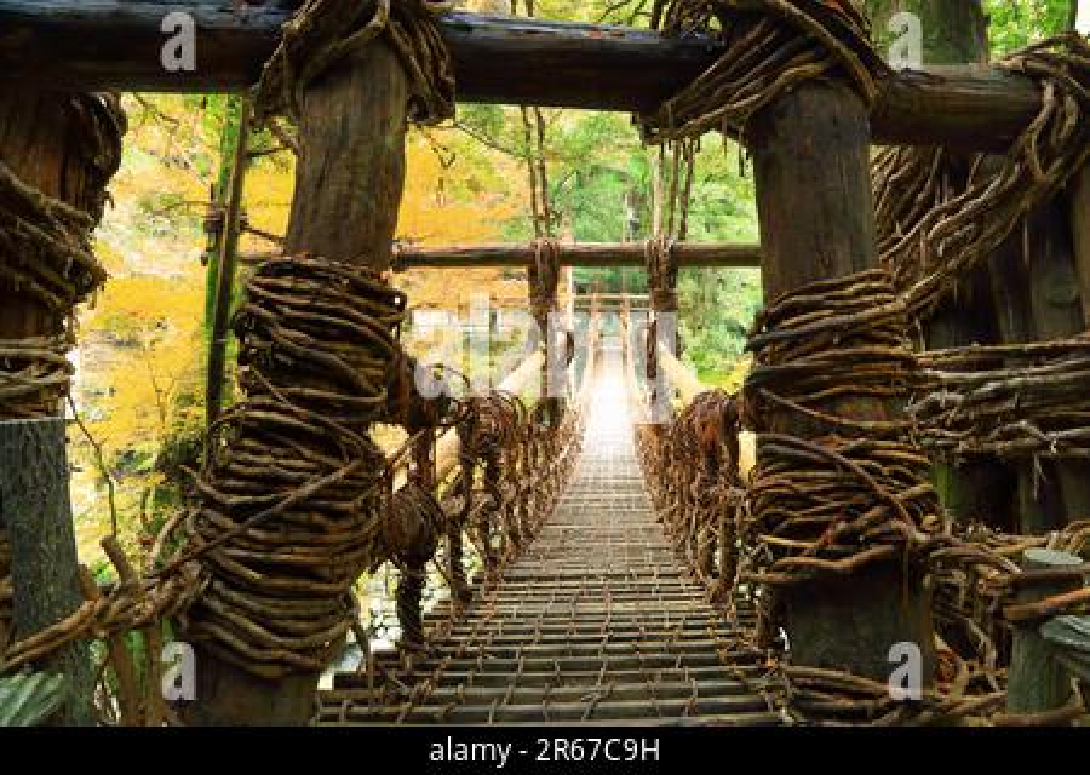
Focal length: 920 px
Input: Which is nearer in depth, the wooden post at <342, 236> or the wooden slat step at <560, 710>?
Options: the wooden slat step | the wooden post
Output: the wooden post
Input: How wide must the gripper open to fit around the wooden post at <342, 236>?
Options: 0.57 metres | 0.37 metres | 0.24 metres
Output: 0.24 metres
